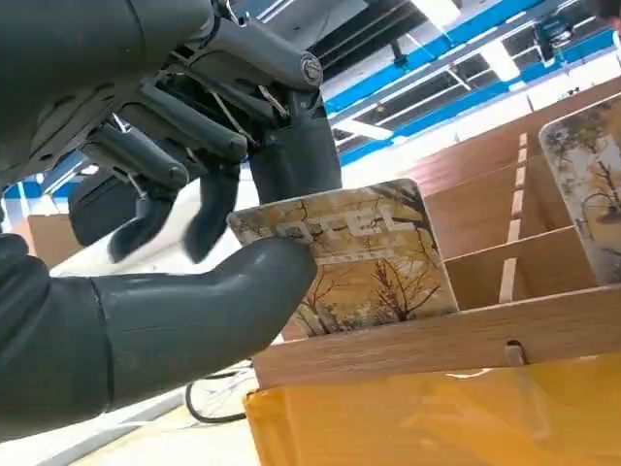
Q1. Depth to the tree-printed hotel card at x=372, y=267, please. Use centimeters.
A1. 11.4cm

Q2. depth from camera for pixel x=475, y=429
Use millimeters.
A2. 110mm

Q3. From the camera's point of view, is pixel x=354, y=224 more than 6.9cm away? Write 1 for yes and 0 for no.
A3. 1

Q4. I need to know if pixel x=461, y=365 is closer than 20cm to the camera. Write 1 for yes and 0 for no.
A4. 1

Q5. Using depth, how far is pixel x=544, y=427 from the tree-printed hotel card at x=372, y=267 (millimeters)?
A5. 57mm

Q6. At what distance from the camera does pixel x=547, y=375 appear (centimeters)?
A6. 10.0cm

